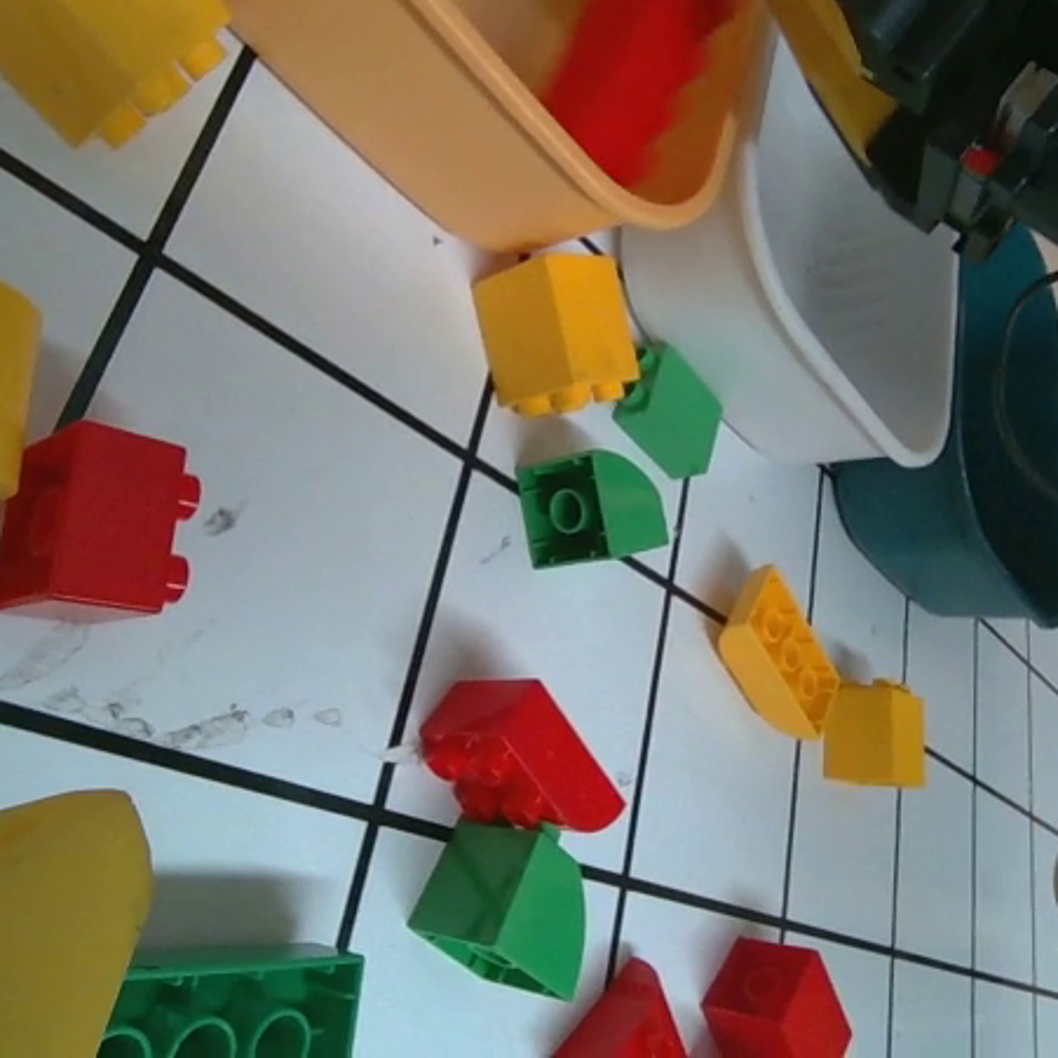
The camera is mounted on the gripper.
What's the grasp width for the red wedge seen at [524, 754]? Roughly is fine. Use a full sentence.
The real-world width of the red wedge seen at [524, 754] is close to 0.04 m.
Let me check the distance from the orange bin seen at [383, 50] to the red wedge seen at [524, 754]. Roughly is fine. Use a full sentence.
The orange bin seen at [383, 50] and the red wedge seen at [524, 754] sit about 0.17 m from each other.
